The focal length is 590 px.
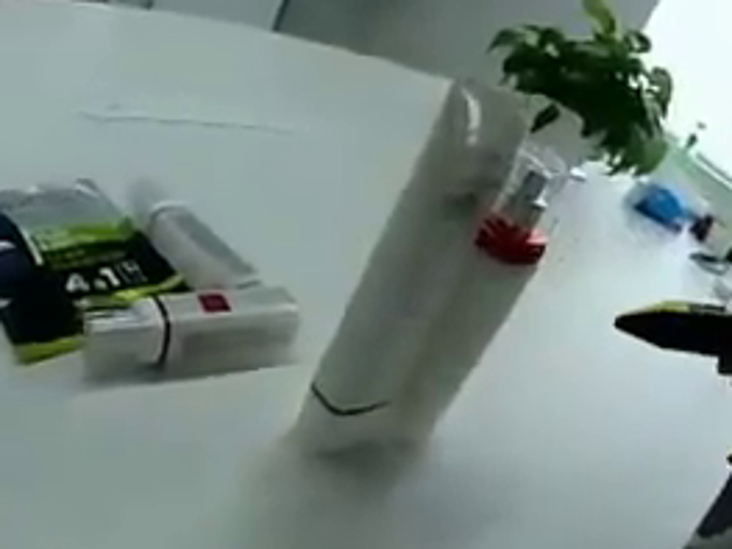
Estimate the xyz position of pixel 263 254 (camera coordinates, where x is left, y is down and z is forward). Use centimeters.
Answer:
(7.4, -1.4, 42.0)

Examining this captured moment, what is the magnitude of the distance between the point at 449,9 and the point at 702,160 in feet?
5.138

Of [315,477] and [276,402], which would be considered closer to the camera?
[315,477]

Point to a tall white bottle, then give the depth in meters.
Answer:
[418, 280], 0.230 meters

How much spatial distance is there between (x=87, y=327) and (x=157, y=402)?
0.163 feet

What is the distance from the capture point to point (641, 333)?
313 mm

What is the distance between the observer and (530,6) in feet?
8.779

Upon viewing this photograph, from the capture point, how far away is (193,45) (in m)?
0.884

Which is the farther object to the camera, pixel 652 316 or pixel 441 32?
pixel 441 32

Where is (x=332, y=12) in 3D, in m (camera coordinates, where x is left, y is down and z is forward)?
(0.209, -1.688, 3.529)

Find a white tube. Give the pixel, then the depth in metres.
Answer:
(187, 333), 0.281 metres

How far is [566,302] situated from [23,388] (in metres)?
0.499

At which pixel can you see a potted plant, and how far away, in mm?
(594,84), 975 mm

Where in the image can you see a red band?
(510,232)

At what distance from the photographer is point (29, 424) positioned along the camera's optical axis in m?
0.223

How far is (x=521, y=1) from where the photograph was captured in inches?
106.41

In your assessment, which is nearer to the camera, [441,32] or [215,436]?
[215,436]

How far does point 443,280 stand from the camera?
24.2 cm

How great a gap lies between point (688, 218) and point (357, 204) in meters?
1.113

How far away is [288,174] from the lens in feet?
1.848

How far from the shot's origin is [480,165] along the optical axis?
0.215 meters
